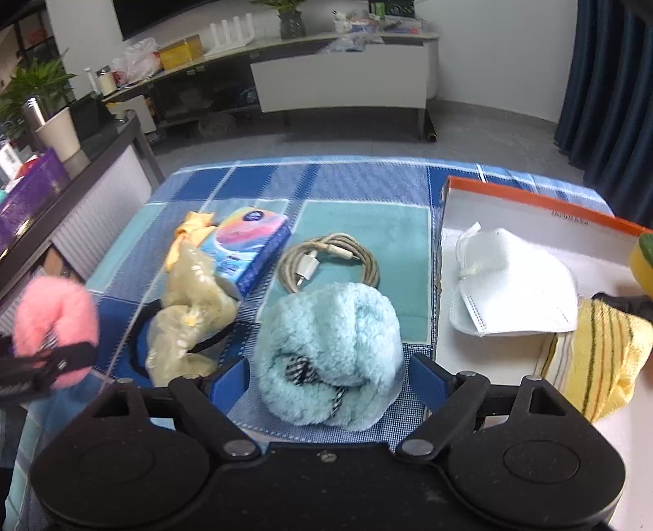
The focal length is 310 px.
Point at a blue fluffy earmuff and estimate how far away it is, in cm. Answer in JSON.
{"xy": [331, 351], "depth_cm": 12.0}
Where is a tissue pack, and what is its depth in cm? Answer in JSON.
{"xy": [251, 249], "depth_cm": 20.8}
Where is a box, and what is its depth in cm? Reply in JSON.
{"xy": [543, 204], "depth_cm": 18.2}
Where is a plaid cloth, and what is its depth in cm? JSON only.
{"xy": [359, 184], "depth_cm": 28.3}
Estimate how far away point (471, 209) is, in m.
0.208
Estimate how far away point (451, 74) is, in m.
1.083
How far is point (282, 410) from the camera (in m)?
0.131
